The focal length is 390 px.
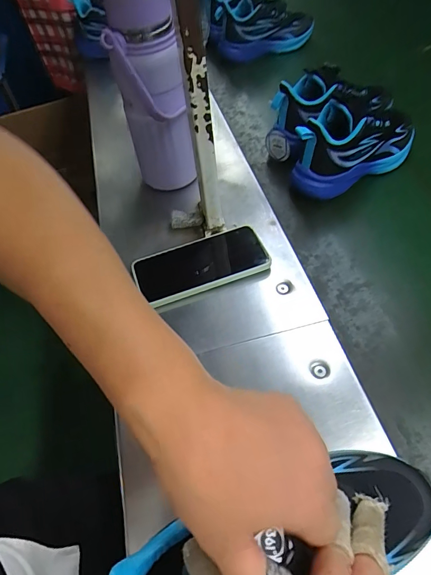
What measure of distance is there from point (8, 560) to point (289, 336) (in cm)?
31.5

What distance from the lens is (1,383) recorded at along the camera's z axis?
141.3cm

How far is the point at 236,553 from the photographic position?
0.181 meters

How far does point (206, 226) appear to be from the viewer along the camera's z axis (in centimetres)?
53.3

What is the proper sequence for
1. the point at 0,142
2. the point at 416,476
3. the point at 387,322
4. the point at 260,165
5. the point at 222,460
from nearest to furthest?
the point at 222,460, the point at 0,142, the point at 416,476, the point at 387,322, the point at 260,165

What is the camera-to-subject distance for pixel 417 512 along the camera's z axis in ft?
0.885

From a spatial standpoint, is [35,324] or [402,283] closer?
[402,283]

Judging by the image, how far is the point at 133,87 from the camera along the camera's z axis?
0.479 meters

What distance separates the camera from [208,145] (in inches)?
17.17

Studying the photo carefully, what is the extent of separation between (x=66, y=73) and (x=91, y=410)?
120.0 cm

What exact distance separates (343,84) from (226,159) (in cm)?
20.5

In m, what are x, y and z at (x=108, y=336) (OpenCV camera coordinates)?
(-0.049, 0.023, 0.181)

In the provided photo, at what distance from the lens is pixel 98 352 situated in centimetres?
18.2

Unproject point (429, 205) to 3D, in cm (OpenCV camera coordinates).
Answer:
(30.4, -11.6, 55.8)

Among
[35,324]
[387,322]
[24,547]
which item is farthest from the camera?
[35,324]

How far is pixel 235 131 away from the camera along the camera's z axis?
722mm

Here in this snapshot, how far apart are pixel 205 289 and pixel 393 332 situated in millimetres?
216

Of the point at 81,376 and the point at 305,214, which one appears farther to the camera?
the point at 81,376

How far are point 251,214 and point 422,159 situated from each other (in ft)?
1.047

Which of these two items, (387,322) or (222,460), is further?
(387,322)

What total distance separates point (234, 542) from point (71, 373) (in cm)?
142.1

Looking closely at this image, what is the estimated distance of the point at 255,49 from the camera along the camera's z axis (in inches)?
34.12

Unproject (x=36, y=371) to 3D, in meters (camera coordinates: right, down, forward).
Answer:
(-0.654, 0.306, 1.441)
